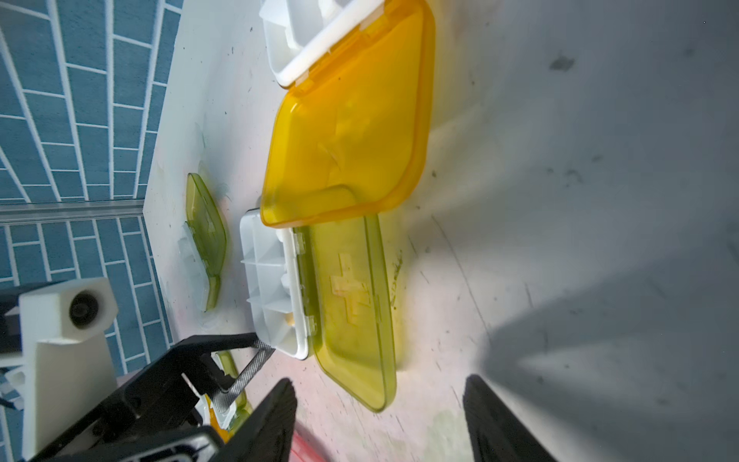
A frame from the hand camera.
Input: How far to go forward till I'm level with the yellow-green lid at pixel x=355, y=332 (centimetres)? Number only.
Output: 3.5
